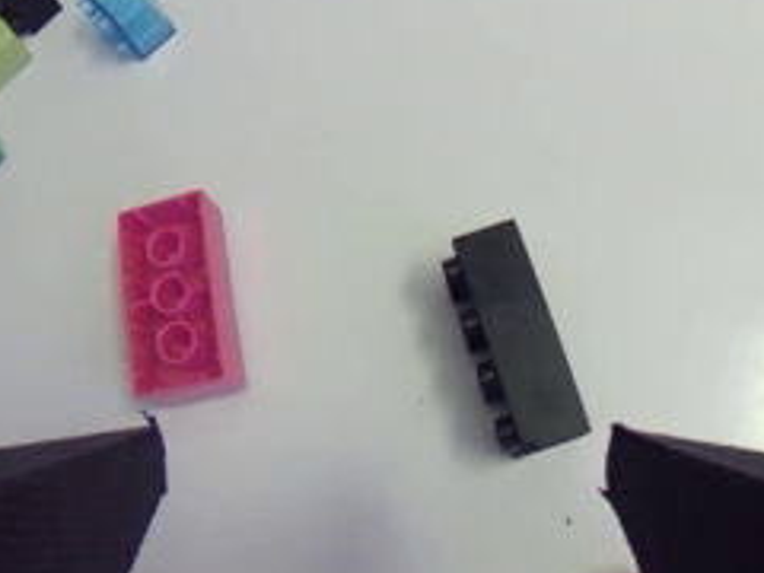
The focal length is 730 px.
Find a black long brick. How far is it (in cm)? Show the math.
Position in the image: (517, 335)
Edges: (475, 229), (548, 447)
Size in pixels = √((548 - 475)² + (447 - 229)²) = 230 px
Actual size ≈ 6.2 cm
Distance = focal length × actual size / size in pixels = 730 × 6.2 / 230 = 19.7 cm
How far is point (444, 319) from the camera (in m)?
0.23
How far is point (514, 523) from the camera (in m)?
0.20
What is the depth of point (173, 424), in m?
0.23
